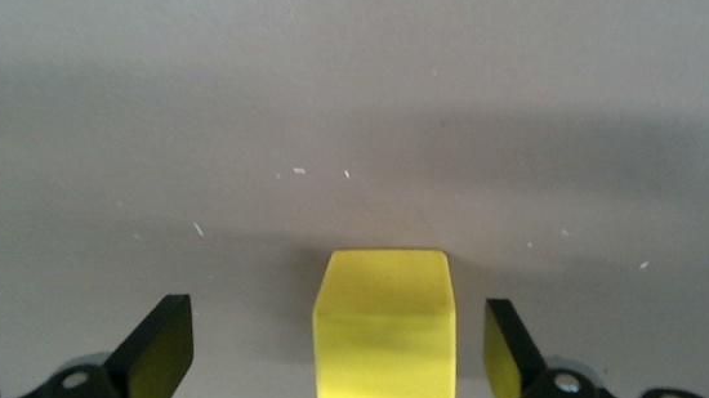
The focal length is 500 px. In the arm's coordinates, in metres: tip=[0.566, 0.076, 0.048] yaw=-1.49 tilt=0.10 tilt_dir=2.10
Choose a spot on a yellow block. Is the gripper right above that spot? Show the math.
Yellow block: at (386, 307)
Going straight down, the gripper lands at: (350, 284)
Gap right in the picture ≈ 0.013 m
Gap up in the picture ≈ -0.004 m
Picture right, in the arm's axes = (cos(yaw), sin(yaw)) = (cos(-1.49), sin(-1.49)) = (0.081, -0.997)
Picture up, in the arm's axes = (-sin(yaw), cos(yaw)) = (0.997, 0.081)
Move = gap right × picture right + gap up × picture up = 0.013 × (0.081, -0.997) + (-0.004) × (0.997, 0.081) = (-0.003, -0.013) m
Target = tip + move = (0.566, 0.076) + (-0.003, -0.013) = (0.563, 0.063) m
Length of the move = √((-0.003)² + (-0.013)²) = 0.013 m
Lined up (within 0.02 m)? 0.013 < 0.02, so yes
